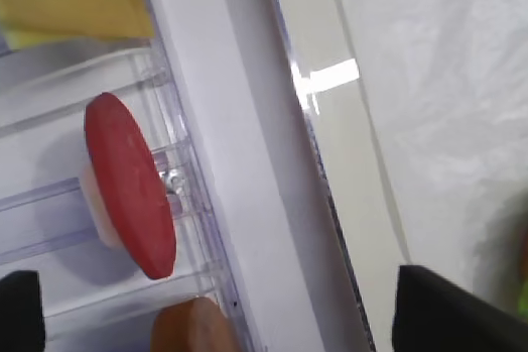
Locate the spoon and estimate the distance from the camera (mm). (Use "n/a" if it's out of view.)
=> n/a
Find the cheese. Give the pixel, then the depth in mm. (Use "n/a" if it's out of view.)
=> column 58, row 4, 197 millimeters
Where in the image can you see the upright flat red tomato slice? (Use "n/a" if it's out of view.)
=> column 129, row 199
